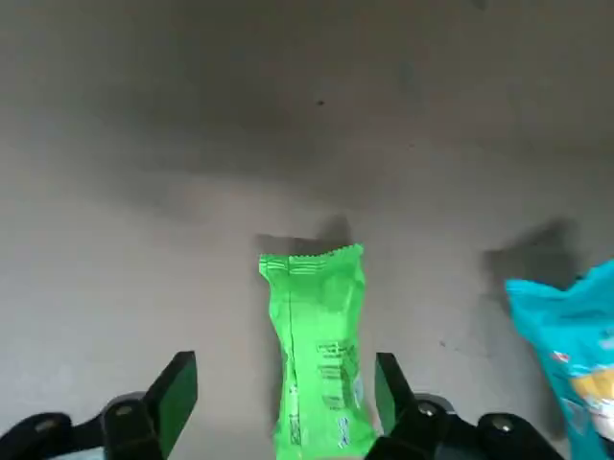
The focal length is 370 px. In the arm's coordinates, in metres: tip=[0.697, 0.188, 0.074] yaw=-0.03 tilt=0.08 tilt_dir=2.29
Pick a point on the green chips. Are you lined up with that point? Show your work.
Green chips: at (318, 354)
Going straight down, the gripper lands at: (294, 340)
Offset right in the image: about 0.012 m
Offset up in the image: about -0.007 m
Image right, in the arm's axes = (cos(yaw), sin(yaw)) = (cos(-0.03), sin(-0.03)) = (1.000, -0.030)
Image up, in the arm's axes = (-sin(yaw), cos(yaw)) = (0.030, 1.000)
Move = offset right * image right + offset up * image up = 0.012 * (1.000, -0.030) + (-0.007) * (0.030, 1.000) = (0.012, -0.007) m
Target = tip + move = (0.697, 0.188) + (0.012, -0.007) = (0.709, 0.181) m
Distance to move = sqrt(0.012^2 + (-0.007)^2) = 0.014 m
Lined up (within 0.02 m)? 0.014 < 0.02, so yes
